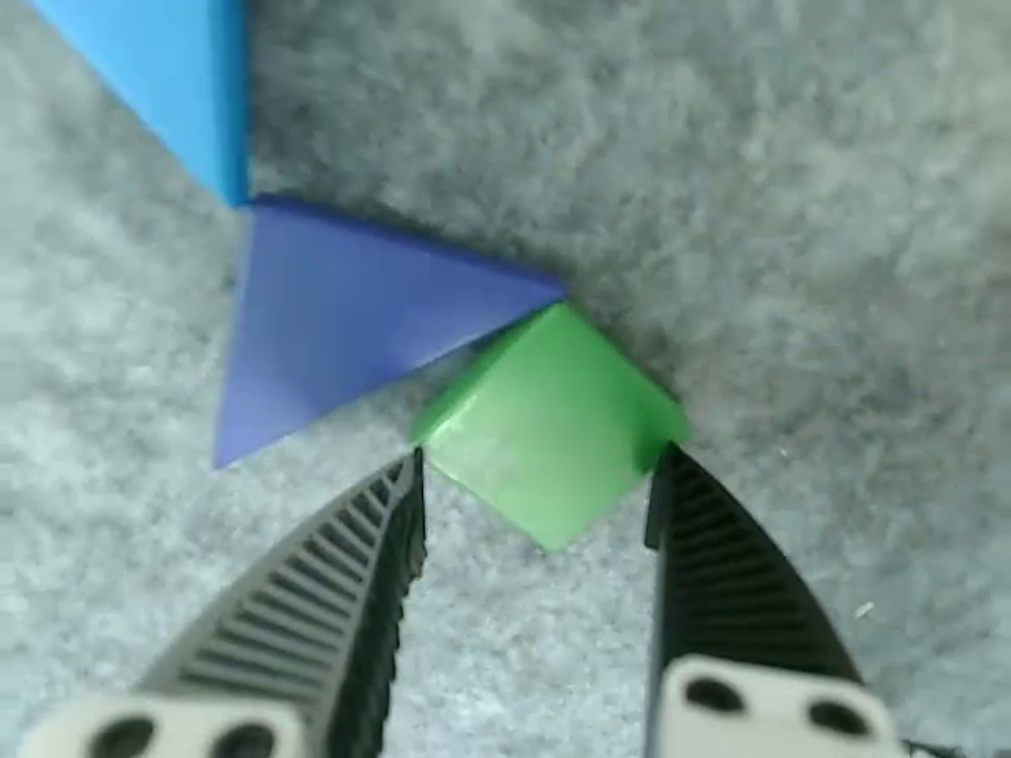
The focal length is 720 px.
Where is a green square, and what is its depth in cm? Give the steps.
Position in the image: (552, 424)
Edge pixels: (478, 497), (624, 357)
Size in pixels = √((624 - 478)² + (497 - 357)²) = 202 px
Actual size ≈ 3.4 cm
Distance from the camera = focal length · actual size / size in pixels = 720 · 3.4 / 202 = 12.1 cm
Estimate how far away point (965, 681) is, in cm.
17.2
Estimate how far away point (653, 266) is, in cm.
11.7
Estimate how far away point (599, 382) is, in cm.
11.4
